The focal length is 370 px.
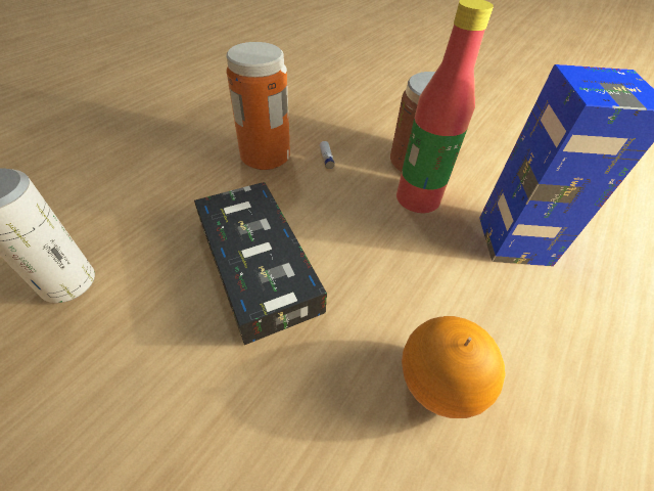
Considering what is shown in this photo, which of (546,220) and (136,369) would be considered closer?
(136,369)

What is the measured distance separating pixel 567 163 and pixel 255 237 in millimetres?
304

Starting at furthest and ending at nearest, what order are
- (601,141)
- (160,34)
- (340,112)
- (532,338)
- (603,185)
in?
(160,34), (340,112), (532,338), (603,185), (601,141)

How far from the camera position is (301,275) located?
368 millimetres

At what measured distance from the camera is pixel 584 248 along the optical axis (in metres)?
0.46

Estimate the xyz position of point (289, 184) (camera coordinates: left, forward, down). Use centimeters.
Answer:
(5.2, 51.6, -8.4)

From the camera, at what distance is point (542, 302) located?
405mm

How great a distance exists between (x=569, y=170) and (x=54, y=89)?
798mm

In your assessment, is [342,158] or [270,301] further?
[342,158]

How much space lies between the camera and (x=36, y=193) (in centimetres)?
31.4

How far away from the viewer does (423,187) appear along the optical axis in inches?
18.03

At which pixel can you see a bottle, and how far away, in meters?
(444, 113), 0.385 meters

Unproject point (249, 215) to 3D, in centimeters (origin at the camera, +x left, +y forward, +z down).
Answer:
(8.7, 42.0, -3.4)

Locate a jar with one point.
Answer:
(260, 103)

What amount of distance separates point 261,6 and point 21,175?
0.88m

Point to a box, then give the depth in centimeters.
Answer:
(260, 262), 37.7 centimeters

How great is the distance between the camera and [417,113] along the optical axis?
0.41 meters

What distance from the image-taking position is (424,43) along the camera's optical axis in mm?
860

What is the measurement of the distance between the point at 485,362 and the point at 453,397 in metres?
0.04

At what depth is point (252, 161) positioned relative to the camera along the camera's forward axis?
0.52 meters
